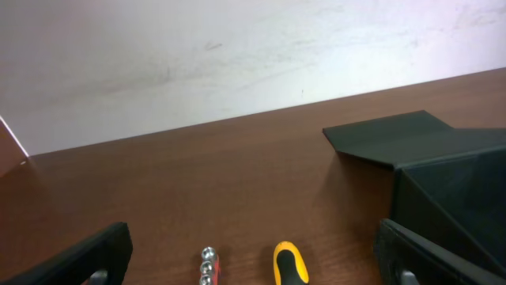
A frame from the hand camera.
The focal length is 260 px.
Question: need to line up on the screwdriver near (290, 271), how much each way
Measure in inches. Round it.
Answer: 1 inch to the right and 5 inches down.

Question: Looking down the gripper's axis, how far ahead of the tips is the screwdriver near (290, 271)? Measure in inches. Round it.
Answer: Around 3 inches forward.

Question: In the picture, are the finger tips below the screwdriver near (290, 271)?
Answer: No.

